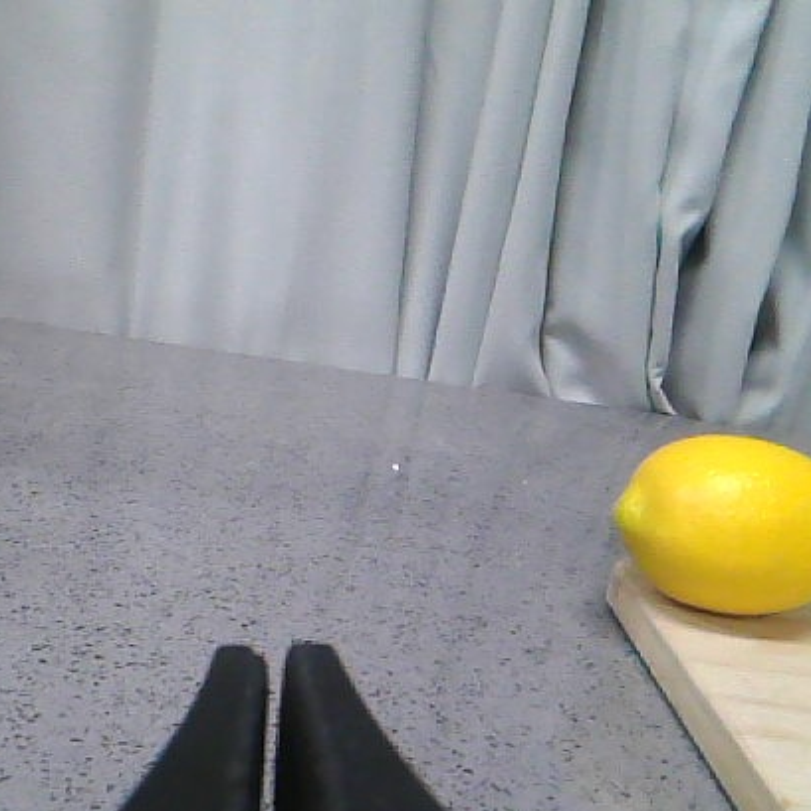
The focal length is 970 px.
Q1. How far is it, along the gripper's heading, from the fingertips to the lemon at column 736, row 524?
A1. 202 millimeters.

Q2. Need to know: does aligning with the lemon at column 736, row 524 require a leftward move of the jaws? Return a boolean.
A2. False

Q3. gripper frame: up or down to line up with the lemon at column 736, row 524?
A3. Down.

